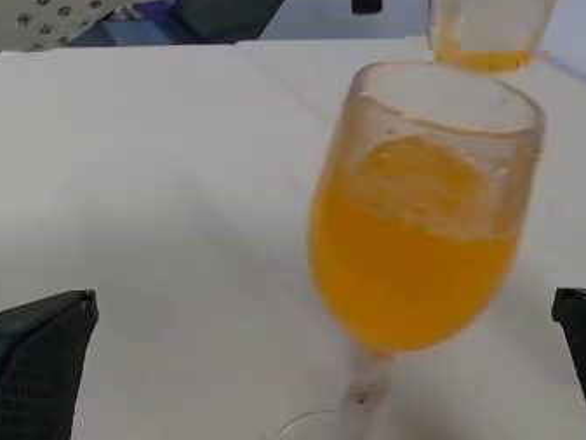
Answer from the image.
distance camera to the point at (404, 279)	20.7 cm.
pixel of the orange drink	(414, 237)
